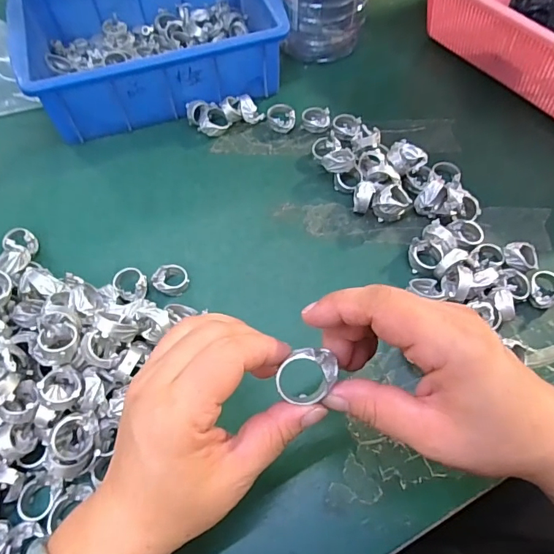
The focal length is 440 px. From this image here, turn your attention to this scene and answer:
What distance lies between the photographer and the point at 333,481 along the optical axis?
27.7 centimetres

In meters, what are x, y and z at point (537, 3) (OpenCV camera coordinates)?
(0.269, -0.283, 0.455)

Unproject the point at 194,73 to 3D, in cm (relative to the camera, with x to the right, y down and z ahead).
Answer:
(-7.6, -18.8, 40.7)

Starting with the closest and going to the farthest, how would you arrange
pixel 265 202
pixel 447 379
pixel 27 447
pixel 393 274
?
1. pixel 447 379
2. pixel 27 447
3. pixel 393 274
4. pixel 265 202

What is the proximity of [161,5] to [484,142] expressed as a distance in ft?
1.24

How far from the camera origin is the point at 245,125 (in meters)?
0.43

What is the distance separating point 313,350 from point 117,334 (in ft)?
0.47

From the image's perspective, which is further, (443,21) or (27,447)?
(443,21)

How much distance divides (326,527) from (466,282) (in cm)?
18.8

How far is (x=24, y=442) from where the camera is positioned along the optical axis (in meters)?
0.27

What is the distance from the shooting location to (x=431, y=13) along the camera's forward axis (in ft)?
1.51

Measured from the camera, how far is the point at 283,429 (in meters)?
0.21

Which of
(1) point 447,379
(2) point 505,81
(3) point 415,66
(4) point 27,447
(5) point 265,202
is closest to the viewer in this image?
(1) point 447,379

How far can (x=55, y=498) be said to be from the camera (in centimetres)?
26.3

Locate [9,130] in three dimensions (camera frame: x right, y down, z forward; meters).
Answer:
(-0.272, -0.149, 0.448)

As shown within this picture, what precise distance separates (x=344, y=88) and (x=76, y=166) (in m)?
0.28

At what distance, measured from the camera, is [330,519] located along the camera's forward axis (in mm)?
267

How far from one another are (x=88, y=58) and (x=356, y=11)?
0.29 meters

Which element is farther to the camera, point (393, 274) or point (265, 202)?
point (265, 202)

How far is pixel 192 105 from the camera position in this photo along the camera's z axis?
1.383 ft

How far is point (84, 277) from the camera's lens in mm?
350

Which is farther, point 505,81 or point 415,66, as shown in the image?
point 415,66

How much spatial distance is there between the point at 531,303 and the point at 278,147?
0.25m
